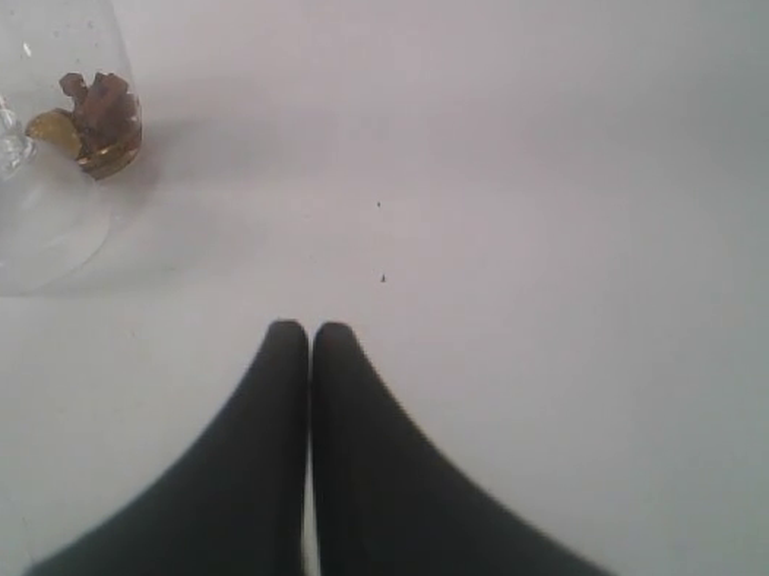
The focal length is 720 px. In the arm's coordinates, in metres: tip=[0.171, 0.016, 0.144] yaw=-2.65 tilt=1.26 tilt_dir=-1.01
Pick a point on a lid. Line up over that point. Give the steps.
Lid: at (15, 212)
Going straight down, the gripper lands: below the image
Offset right in the image ~ -0.169 m
Offset up in the image ~ 0.216 m
Image right, in the arm's axes = (cos(yaw), sin(yaw)) = (cos(-2.65), sin(-2.65)) = (-0.882, -0.472)
Image up, in the arm's axes = (-sin(yaw), cos(yaw)) = (0.472, -0.882)
Move = offset right * image right + offset up * image up = -0.169 * (-0.882, -0.472) + 0.216 * (0.472, -0.882) = (0.251, -0.111) m
Target = tip + move = (0.171, 0.016) + (0.251, -0.111) = (0.422, -0.095) m
Length of the move = sqrt(0.251**2 + (-0.111)**2) = 0.274 m
Lined up before the move (within 0.02 m)? 0.274 >= 0.02, so no
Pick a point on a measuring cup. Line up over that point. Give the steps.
Measuring cup: at (24, 15)
Going straight down, the gripper lands: below the image
Offset right in the image ~ -0.156 m
Offset up in the image ~ 0.292 m
Image right, in the arm's axes = (cos(yaw), sin(yaw)) = (cos(-2.65), sin(-2.65)) = (-0.882, -0.472)
Image up, in the arm's axes = (-sin(yaw), cos(yaw)) = (0.472, -0.882)
Move = offset right * image right + offset up * image up = -0.156 * (-0.882, -0.472) + 0.292 * (0.472, -0.882) = (0.275, -0.184) m
Target = tip + move = (0.171, 0.016) + (0.275, -0.184) = (0.446, -0.168) m
Length of the move = sqrt(0.275**2 + (-0.184)**2) = 0.331 m
Lined up before the move (within 0.02 m)? 0.331 >= 0.02, so no
